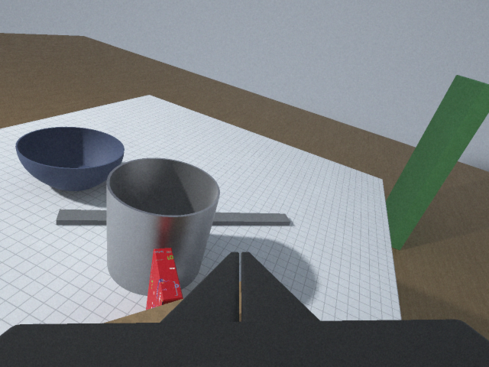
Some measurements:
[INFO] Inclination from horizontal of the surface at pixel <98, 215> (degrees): 0
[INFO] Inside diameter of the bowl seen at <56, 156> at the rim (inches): 4.6
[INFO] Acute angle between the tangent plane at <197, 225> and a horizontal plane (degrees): 89
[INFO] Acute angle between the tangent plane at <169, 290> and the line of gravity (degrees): 90
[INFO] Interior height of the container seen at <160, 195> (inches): 3.7
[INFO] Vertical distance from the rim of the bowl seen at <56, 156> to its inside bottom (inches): 1.8
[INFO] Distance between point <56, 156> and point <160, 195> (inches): 7.6
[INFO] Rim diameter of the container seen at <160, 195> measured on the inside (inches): 3.8
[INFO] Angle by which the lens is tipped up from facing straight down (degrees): 62
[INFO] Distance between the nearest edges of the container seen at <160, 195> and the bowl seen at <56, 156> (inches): 2.9
